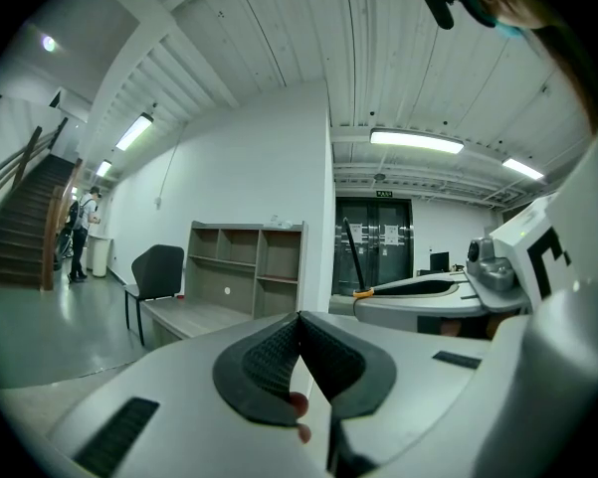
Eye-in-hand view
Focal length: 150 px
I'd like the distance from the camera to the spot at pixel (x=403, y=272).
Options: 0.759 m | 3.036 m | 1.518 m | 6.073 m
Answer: 3.036 m
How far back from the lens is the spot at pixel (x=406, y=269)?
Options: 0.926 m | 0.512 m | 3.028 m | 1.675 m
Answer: 3.028 m
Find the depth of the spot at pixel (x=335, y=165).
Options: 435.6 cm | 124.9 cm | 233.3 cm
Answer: 233.3 cm
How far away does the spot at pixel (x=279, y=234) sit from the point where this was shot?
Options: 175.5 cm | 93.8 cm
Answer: 93.8 cm
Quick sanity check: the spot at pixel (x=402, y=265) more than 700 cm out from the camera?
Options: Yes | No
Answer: No
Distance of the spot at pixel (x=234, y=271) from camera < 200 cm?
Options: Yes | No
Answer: Yes
